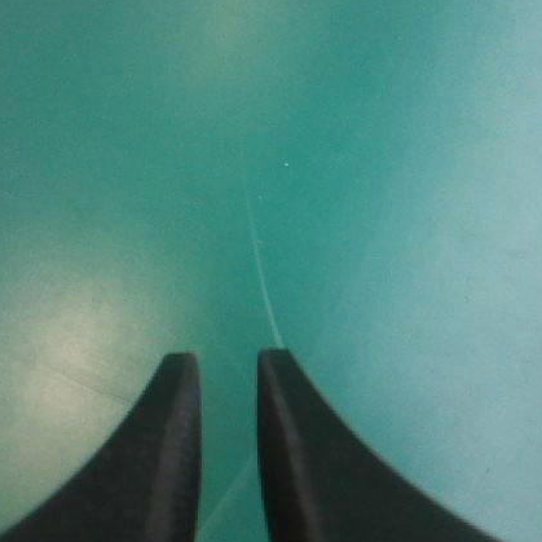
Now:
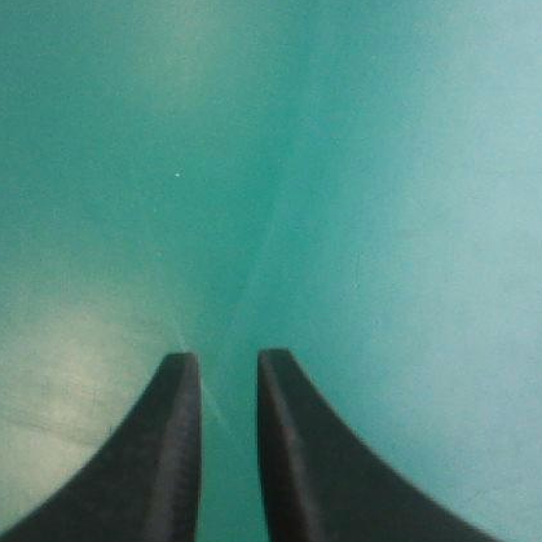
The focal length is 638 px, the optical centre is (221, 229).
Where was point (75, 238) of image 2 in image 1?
[175, 220]
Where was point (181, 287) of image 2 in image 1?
[280, 284]
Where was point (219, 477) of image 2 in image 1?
hidden
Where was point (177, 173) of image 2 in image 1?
[287, 167]
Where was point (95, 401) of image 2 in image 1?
hidden
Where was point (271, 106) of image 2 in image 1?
[391, 110]
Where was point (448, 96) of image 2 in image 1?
out of view
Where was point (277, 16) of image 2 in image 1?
[407, 18]
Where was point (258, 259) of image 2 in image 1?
[363, 265]
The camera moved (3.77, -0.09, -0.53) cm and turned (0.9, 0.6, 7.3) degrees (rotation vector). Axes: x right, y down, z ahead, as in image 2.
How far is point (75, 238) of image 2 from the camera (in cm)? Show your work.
Match in image 1: (175, 220)
Lens distortion: small
Corrected for the turn = (175, 220) rotated by (-0.9, -0.6, -7.3) degrees = (168, 236)
Parallax in x = 168 - 75 = 93 px
Pixels from centre = 168 - 221 = -53 px
Depth = (focal length · move right - pixels from centre · move ahead) / parallax = (638 · 3.77 - (-53) · (-0.53)) / 93 = (2405.26 - 28.09) / 93 = 2377.17 / 93 = 25.6 cm
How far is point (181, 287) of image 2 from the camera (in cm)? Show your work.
Match in image 1: (280, 284)
Lens distortion: small
Corrected for the turn = (280, 284) rotated by (-0.9, -0.6, -7.3) degrees = (281, 286)
Parallax in x = 281 - 181 = 100 px
Pixels from centre = 281 - 221 = 60 px
Depth = (focal length · move right - pixels from centre · move ahead) / parallax = (638 · 3.77 - 60 · (-0.53)) / 100 = (2405.26 - (-31.8)) / 100 = 2437.06 / 100 = 24.4 cm
